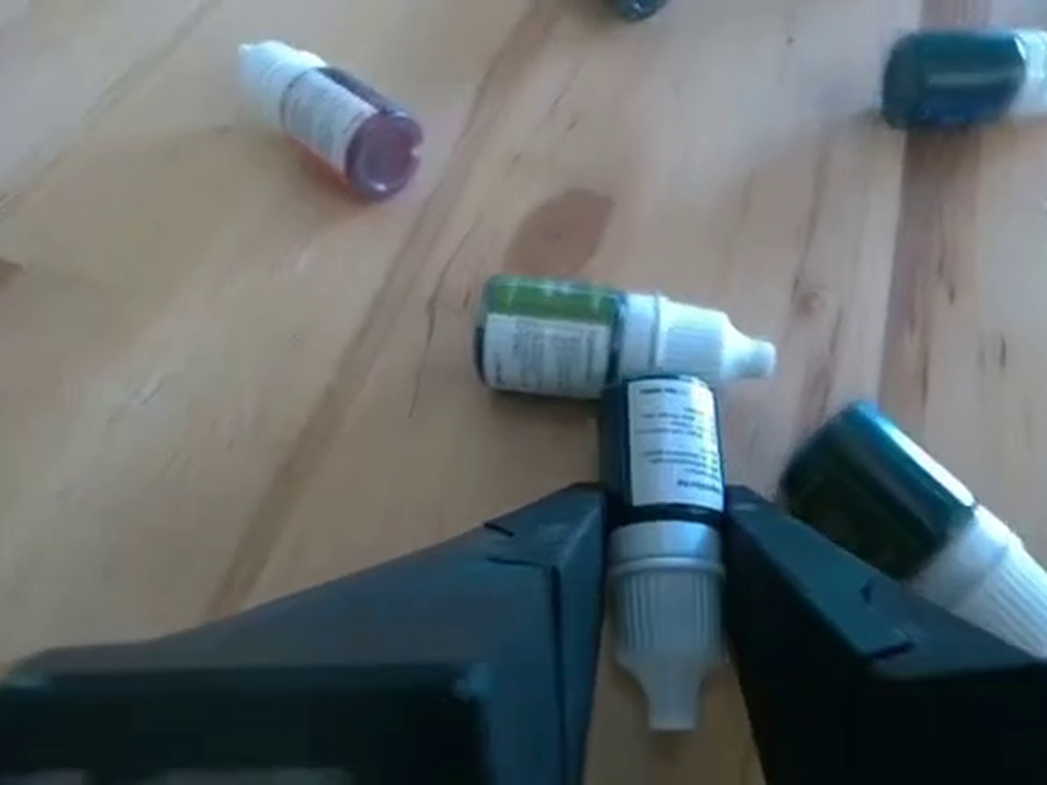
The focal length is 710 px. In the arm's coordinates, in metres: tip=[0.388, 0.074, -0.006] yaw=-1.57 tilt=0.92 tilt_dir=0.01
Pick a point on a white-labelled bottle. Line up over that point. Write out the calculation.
White-labelled bottle: pixel (666, 445)
Going straight down, the gripper lands at: (668, 515)
Offset right in the image ≈ -0.002 m
Offset up in the image ≈ 0.005 m
Image right, in the arm's axes = (cos(yaw), sin(yaw)) = (cos(-1.57), sin(-1.57)) = (0.001, -1.000)
Image up, in the arm's axes = (-sin(yaw), cos(yaw)) = (1.000, 0.001)
Move = offset right × image right + offset up × image up = -0.002 × (0.001, -1.000) + 0.005 × (1.000, 0.001) = (0.005, 0.002) m
Goal = tip + move = (0.388, 0.074) + (0.005, 0.002) = (0.393, 0.076) m
Length of the move = √(0.005² + 0.002²) = 0.005 m
Lined up already (within 0.02 m)? 0.005 < 0.02, so yes
